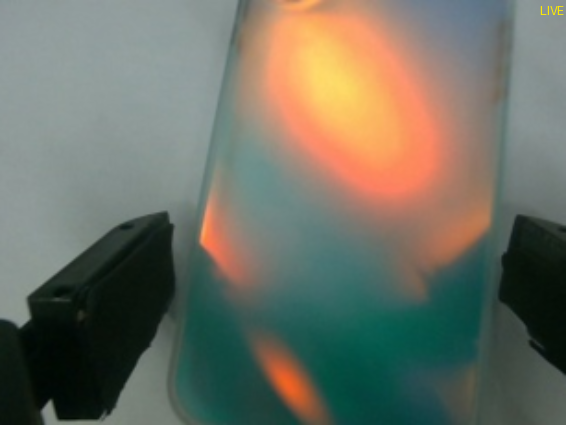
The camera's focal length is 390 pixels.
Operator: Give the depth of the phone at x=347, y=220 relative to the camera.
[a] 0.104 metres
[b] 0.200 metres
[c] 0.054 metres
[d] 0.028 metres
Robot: [a] 0.104 metres
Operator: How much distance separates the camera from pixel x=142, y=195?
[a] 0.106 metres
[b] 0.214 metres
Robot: [a] 0.106 metres
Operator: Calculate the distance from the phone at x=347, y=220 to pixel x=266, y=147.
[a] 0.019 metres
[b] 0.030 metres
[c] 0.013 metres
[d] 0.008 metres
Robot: [b] 0.030 metres
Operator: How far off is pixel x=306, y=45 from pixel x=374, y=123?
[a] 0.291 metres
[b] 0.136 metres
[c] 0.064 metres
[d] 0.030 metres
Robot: [d] 0.030 metres
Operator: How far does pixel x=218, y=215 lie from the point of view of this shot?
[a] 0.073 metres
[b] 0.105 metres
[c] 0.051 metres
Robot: [b] 0.105 metres
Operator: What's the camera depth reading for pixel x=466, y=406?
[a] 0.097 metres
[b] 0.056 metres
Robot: [a] 0.097 metres
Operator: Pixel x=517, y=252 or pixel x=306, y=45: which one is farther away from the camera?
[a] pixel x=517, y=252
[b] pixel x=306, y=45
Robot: [b] pixel x=306, y=45
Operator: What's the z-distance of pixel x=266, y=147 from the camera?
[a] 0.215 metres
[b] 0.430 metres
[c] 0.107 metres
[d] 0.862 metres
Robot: [c] 0.107 metres
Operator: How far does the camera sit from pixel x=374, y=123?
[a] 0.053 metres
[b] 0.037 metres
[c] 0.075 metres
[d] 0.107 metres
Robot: [d] 0.107 metres
